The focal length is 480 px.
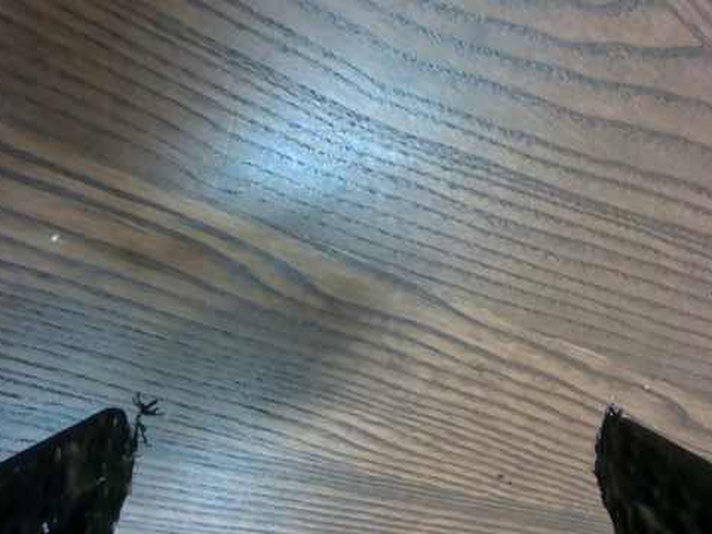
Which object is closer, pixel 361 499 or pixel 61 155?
pixel 61 155

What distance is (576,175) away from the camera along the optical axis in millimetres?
167

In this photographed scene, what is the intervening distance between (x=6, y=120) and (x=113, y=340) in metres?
0.06

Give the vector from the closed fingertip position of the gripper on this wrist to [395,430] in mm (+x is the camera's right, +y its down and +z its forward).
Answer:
(12, 26, 79)

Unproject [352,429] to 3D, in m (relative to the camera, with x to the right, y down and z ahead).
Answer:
(-0.001, 0.057, 0.169)

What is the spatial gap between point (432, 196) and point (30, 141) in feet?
0.36

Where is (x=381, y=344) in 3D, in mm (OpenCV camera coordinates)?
(9, 26, 163)

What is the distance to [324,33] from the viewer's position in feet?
0.43

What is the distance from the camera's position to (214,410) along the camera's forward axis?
151mm

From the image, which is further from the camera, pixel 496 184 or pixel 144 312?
pixel 496 184

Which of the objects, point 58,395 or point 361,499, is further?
point 361,499

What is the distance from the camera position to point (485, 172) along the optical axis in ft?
0.51

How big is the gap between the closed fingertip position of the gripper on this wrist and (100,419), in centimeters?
4.9

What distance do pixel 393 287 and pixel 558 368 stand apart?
83mm

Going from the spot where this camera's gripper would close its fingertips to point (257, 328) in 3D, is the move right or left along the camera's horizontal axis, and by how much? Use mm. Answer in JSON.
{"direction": "left", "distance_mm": 32}

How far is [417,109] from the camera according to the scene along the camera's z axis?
0.14 metres

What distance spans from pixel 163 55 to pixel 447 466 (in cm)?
16.9

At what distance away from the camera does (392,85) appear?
0.14m

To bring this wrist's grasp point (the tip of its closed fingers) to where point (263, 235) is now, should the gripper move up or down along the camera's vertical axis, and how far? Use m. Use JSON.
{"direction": "up", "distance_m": 0.043}

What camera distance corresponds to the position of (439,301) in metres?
0.17

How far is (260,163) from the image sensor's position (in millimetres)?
135

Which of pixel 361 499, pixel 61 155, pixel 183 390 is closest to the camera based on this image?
pixel 61 155

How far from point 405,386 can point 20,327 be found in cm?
11.7

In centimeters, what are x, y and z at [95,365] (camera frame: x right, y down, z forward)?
(-7.3, 2.8, 13.7)

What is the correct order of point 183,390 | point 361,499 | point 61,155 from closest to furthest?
point 61,155, point 183,390, point 361,499

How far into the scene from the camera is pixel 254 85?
0.13 metres
